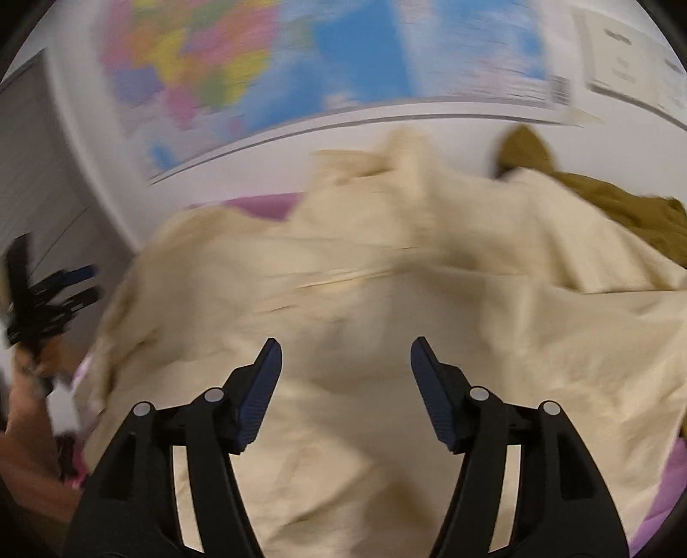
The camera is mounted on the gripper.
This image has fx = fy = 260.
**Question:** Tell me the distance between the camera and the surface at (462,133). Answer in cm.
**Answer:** Roughly 20.3 centimetres from the viewpoint.

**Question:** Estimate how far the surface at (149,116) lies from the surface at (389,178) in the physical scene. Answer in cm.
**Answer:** It's about 68.5 centimetres.

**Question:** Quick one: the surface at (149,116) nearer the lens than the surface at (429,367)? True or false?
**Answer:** False.

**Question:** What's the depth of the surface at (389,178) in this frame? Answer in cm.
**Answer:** 26.7 centimetres, roughly.

